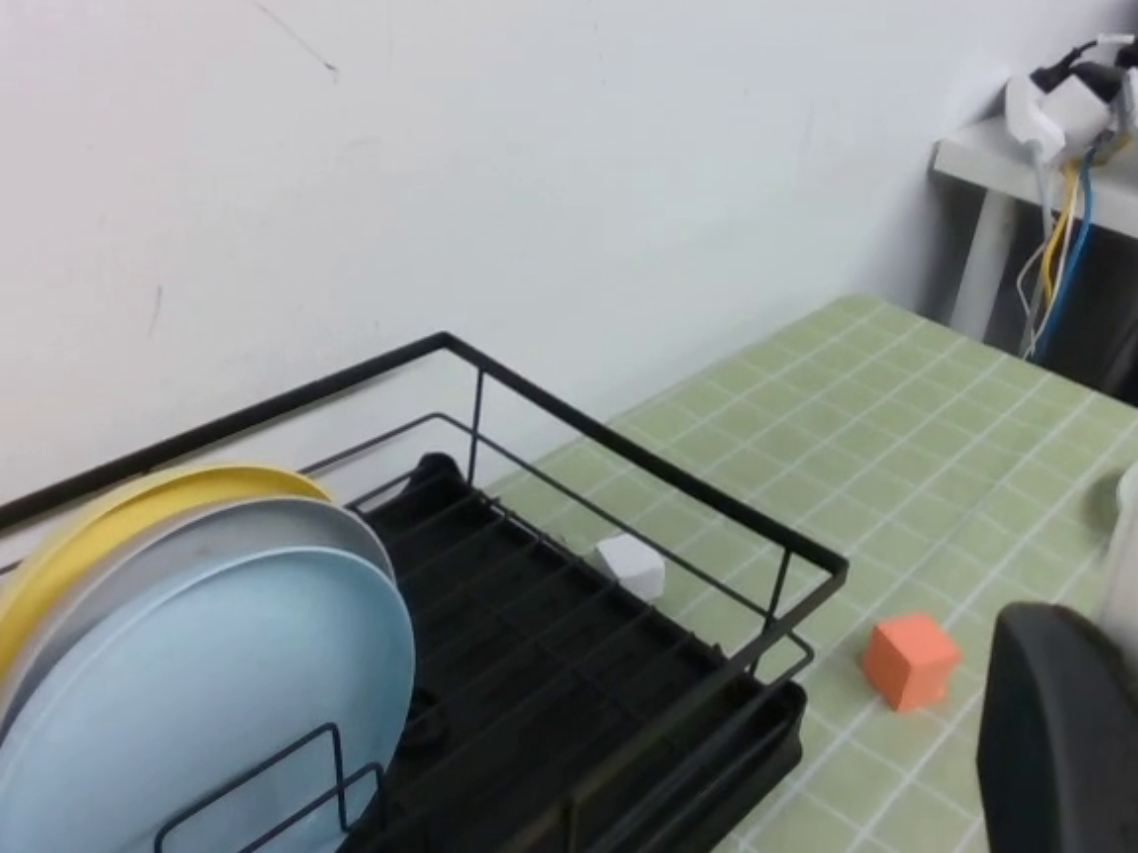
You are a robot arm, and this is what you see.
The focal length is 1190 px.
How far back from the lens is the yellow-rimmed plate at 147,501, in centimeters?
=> 50.2
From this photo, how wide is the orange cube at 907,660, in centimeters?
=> 5.8
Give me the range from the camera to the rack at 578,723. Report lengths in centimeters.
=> 68.0
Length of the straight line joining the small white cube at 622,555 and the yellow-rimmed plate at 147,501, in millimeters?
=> 366
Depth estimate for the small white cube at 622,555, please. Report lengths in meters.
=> 0.804
